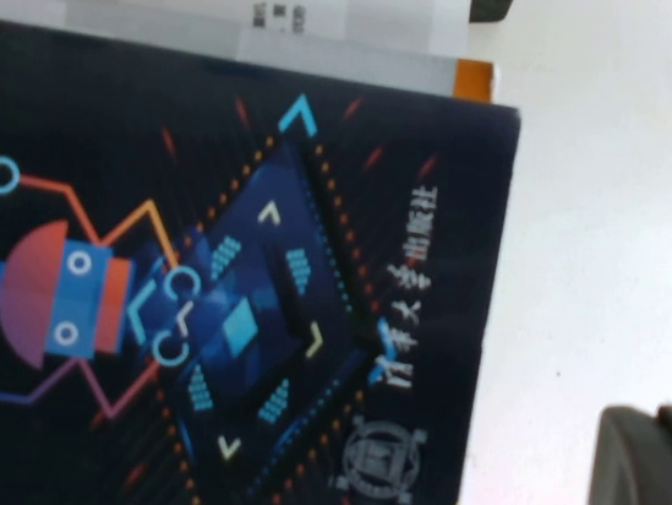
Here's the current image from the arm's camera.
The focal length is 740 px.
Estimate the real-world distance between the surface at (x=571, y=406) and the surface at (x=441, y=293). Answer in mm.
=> 92
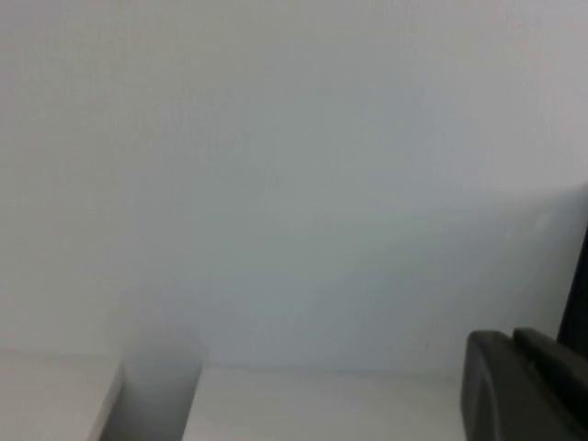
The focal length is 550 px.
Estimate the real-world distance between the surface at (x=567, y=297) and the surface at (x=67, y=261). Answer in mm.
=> 537
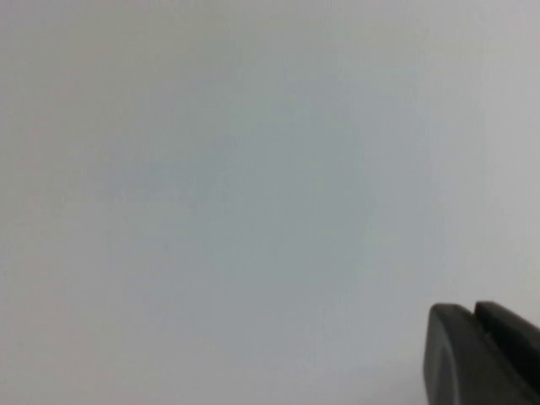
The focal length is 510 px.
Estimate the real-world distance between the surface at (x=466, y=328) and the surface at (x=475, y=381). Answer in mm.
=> 19
